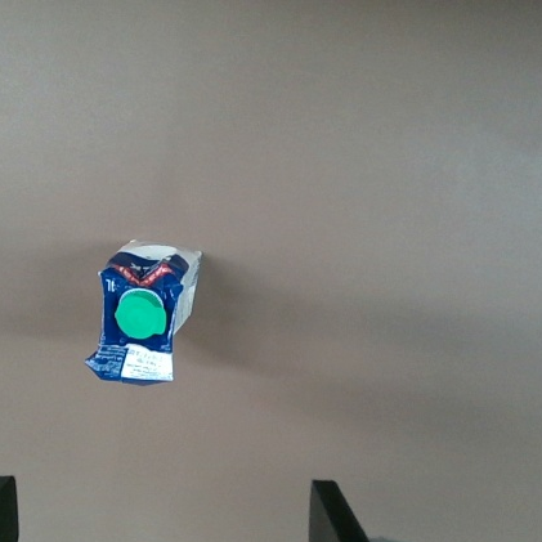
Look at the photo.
To grab the green cap at pixel (x=139, y=314), do I steer left or right?
=> Left
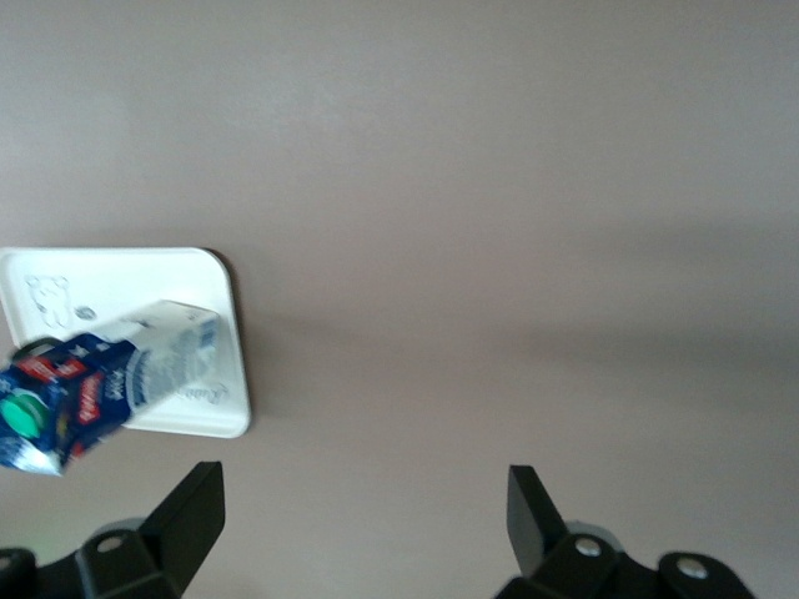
To grab the green cap at pixel (x=23, y=411), do I steer left or right?
=> Left
